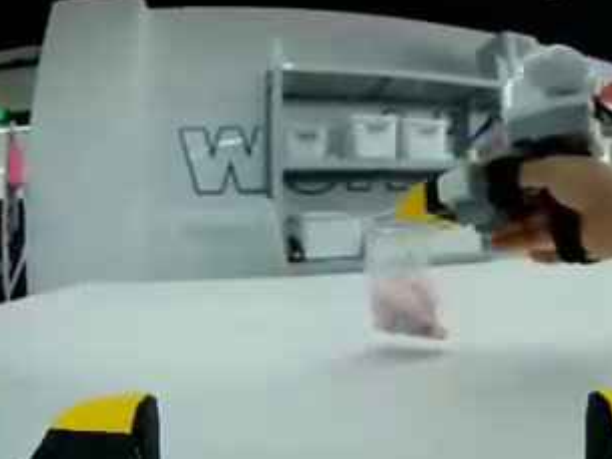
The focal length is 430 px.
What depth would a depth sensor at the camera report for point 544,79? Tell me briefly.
The camera's distance to point 544,79 comes out to 0.25 metres.
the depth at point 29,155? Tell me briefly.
In camera coordinates, point 29,155 has a depth of 2.34 metres.
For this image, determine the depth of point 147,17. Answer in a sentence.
From the look of it, point 147,17 is 2.70 metres from the camera.
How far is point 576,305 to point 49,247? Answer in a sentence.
A straight line from point 576,305 to point 49,247 would be 2.76 metres long.
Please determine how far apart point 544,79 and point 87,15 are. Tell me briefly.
From point 544,79 to point 87,15 it is 3.10 metres.
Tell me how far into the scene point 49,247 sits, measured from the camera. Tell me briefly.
Measured from the camera, point 49,247 is 2.37 metres away.
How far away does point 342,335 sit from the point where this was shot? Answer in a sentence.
The estimated depth of point 342,335 from the camera is 0.47 metres.
